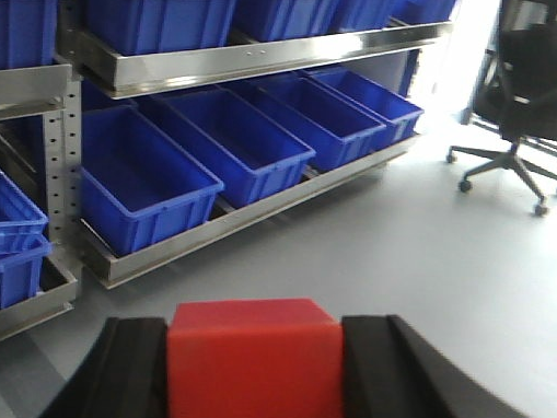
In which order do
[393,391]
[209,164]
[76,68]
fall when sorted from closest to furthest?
[393,391] → [76,68] → [209,164]

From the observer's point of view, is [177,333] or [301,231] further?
[301,231]

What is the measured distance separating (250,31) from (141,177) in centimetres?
59.1

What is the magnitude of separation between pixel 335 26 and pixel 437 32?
33.59 inches

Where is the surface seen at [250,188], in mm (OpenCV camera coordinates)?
(-92, -65, 1730)

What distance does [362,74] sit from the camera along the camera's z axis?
9.269ft

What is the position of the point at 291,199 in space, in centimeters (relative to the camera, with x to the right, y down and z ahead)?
(4.8, -3.5, 200.3)

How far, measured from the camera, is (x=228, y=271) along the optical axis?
6.057ft

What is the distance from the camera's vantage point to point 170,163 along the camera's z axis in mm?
1690

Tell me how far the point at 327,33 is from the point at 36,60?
40.71 inches

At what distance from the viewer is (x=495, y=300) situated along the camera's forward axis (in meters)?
1.987

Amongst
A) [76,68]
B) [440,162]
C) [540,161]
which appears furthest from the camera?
[540,161]

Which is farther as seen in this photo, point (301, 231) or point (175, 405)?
point (301, 231)

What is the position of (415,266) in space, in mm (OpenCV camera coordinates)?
(517, 218, 2088)

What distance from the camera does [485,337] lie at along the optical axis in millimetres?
1791

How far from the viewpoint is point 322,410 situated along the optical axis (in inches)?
4.03

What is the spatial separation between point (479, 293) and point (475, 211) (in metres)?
0.690

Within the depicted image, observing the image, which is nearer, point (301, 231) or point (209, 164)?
point (209, 164)

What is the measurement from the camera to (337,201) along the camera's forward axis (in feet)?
8.035

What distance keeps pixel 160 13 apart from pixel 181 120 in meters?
0.646

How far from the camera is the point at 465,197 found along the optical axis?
2719mm

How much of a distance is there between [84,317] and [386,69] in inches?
77.31

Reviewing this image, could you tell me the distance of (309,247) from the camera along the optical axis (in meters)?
2.067
